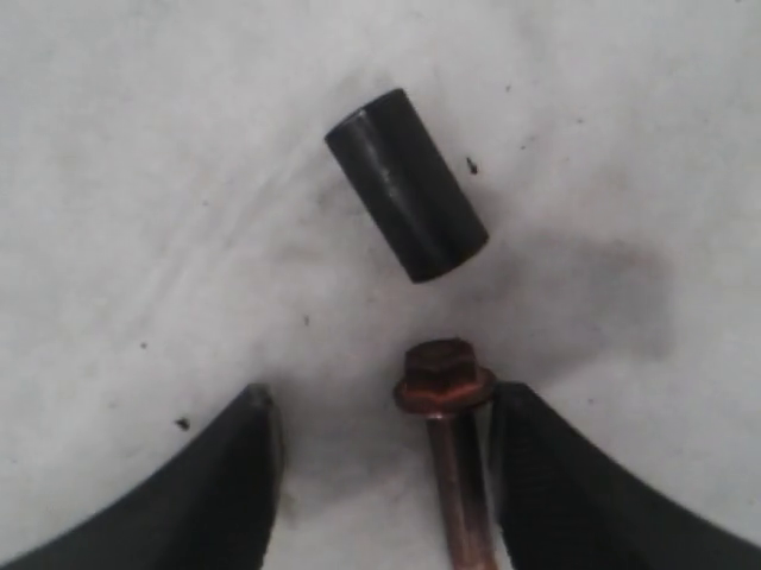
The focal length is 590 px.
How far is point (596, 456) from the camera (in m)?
0.086
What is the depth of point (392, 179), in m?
0.112
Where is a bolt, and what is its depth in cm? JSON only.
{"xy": [445, 385], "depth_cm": 11.6}
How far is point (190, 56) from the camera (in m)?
0.122
